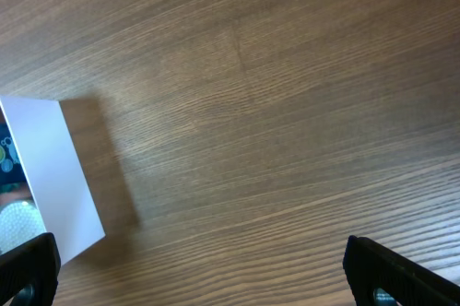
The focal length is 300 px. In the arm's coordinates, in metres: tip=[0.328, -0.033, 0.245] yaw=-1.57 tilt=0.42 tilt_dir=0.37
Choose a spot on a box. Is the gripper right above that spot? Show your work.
Box: at (32, 116)
Going straight down, the gripper lands at: (246, 160)
Offset right in the image ≈ -0.240 m
Offset up in the image ≈ 0.051 m
Image right, in the arm's axes = (cos(yaw), sin(yaw)) = (cos(-1.57), sin(-1.57)) = (0.001, -1.000)
Image up, in the arm's axes = (-sin(yaw), cos(yaw)) = (1.000, 0.001)
Move = offset right × image right + offset up × image up = -0.240 × (0.001, -1.000) + 0.051 × (1.000, 0.001) = (0.051, 0.240) m
New position = tip + move = (0.328, -0.033) + (0.051, 0.240) = (0.379, 0.207) m
Length of the move = √(0.051² + 0.240²) = 0.245 m
Lined up (within 0.02 m)? 0.245 ≥ 0.02, so no
